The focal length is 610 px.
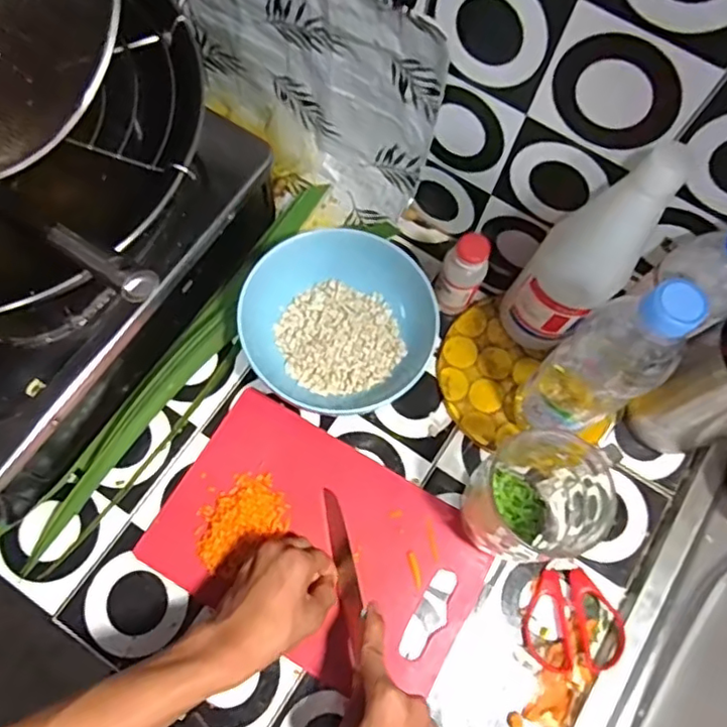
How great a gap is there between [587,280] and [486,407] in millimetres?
163

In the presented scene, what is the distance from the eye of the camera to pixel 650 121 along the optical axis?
1.397ft

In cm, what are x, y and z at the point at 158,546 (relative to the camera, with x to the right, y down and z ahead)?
(-18.1, 16.1, 53.2)

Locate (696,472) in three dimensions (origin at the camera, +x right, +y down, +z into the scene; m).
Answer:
(0.304, 0.100, 0.575)

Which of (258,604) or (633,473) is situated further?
(633,473)

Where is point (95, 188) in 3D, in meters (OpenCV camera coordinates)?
(-0.213, -0.139, 0.483)

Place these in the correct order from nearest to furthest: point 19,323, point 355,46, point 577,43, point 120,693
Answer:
point 120,693
point 577,43
point 19,323
point 355,46

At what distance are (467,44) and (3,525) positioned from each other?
0.54 m

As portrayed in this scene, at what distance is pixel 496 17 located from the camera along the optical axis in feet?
1.42

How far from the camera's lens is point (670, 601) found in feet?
1.79

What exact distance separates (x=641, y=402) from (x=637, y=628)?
0.20 meters

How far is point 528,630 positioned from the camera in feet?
1.74

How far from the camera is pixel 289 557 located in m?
0.46

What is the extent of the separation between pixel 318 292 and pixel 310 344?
0.177 feet

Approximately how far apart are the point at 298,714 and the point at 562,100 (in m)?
0.52

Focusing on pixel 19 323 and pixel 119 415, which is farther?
pixel 119 415

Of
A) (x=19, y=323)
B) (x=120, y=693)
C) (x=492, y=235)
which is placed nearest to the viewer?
(x=120, y=693)

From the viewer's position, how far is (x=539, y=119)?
18.71 inches

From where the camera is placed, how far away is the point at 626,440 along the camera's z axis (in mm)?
601

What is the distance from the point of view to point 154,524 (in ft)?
1.77

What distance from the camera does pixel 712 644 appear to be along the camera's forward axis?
0.58 metres

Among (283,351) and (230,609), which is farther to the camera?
(283,351)

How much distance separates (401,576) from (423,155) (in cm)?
38.1
